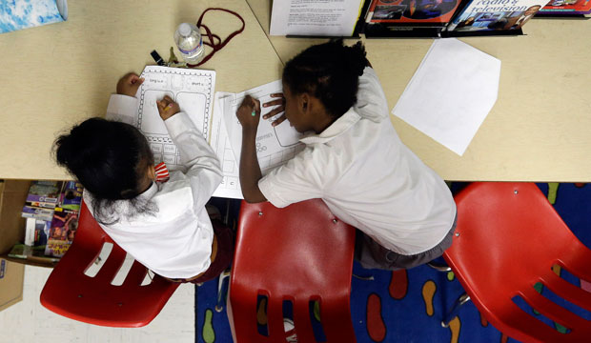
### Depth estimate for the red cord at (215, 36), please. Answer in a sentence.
Relative to the camera, the red cord at (215, 36) sits at a depth of 1097mm.

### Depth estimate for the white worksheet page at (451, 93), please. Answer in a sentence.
Relative to the camera, the white worksheet page at (451, 93) sits at a depth of 1089mm.

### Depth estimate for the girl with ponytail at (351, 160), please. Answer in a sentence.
Relative to the camera, the girl with ponytail at (351, 160) sits at a depth of 959mm.

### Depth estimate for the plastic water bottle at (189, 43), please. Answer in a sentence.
Relative to the camera, the plastic water bottle at (189, 43) sits at a depth of 1012mm.

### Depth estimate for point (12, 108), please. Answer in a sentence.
Relative to the camera, point (12, 108) sits at a depth of 1052mm.

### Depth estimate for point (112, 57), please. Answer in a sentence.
Relative to the camera, point (112, 57) sits at a depth of 1080mm.

